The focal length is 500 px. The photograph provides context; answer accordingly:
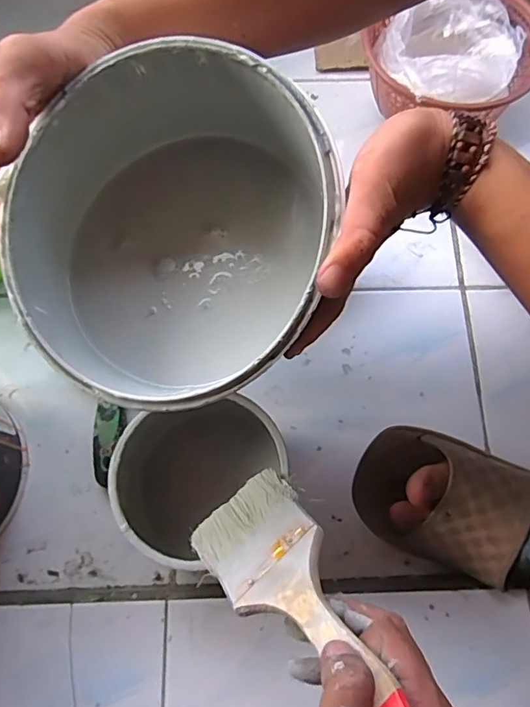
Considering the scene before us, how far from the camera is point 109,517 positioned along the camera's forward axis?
18.73 inches

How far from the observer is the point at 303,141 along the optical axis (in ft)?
1.116

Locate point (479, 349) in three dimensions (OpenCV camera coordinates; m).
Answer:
(0.229, -0.005, 0.530)

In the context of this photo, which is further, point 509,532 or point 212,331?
point 509,532

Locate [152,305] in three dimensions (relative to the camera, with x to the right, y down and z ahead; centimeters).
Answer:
(-7.0, -3.1, 32.0)

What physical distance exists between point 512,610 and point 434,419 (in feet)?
0.565

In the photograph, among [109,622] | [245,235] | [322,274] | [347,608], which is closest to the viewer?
[322,274]

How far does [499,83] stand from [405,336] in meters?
0.267

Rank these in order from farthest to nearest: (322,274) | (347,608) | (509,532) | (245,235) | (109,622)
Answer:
(109,622)
(509,532)
(245,235)
(347,608)
(322,274)

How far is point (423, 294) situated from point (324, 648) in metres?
0.387

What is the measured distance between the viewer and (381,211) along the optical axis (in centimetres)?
23.3

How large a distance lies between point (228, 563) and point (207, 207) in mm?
232

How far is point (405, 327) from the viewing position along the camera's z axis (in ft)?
1.753

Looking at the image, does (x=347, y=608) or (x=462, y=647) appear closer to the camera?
(x=347, y=608)

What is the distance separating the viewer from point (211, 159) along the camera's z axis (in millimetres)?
354

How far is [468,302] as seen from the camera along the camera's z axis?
0.542 meters

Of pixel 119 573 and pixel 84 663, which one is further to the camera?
pixel 119 573

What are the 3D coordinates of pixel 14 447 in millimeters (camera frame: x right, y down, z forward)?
(-231, 86, 475)

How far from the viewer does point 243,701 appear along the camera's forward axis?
1.306ft

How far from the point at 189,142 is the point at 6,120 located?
15.2 cm

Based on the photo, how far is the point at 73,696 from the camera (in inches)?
16.19

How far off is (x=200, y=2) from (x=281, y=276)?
0.525 ft

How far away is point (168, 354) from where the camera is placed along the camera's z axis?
0.310 m
